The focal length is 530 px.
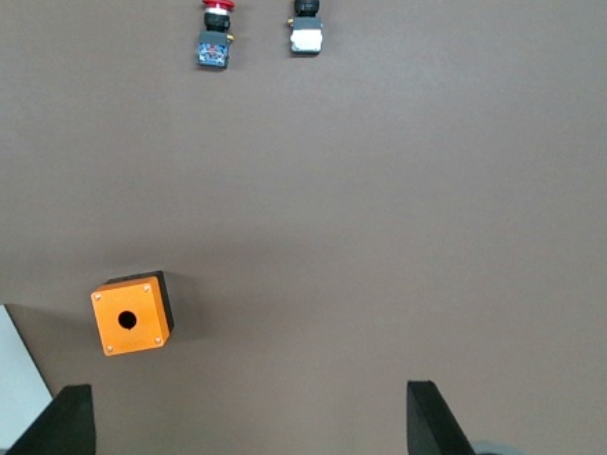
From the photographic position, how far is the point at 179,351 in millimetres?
697

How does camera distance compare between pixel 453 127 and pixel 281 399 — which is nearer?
pixel 453 127

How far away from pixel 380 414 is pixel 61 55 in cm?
61.2

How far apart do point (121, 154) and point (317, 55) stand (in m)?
0.270

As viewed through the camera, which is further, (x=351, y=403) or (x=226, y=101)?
(x=351, y=403)

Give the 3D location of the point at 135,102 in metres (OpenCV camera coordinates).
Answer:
(-0.206, -0.154, 0.639)

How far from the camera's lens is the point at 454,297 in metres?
0.695

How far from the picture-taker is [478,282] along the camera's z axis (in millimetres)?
692

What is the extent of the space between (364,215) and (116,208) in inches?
12.25

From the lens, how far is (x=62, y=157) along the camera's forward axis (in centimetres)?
64.8

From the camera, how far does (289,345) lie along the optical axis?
0.700m

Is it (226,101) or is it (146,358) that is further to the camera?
(146,358)

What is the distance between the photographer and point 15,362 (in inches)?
25.54

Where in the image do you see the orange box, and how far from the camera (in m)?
(131, 314), 0.631 m

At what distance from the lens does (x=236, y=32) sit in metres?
0.627

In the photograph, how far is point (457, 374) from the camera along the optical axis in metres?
0.713

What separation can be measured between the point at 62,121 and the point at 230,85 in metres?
0.213

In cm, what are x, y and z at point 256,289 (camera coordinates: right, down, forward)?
(-6.0, 7.9, 68.5)
